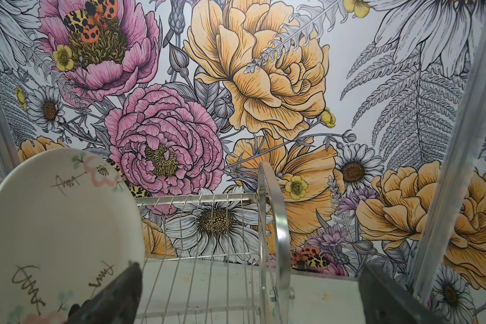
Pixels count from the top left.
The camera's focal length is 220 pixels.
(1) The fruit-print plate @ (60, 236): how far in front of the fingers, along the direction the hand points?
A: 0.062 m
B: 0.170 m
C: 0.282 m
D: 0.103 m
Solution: D: 0.103 m
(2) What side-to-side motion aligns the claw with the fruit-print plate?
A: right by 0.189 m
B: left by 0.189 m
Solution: B: left by 0.189 m
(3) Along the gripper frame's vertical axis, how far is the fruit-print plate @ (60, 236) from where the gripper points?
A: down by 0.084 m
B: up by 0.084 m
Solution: A: down by 0.084 m
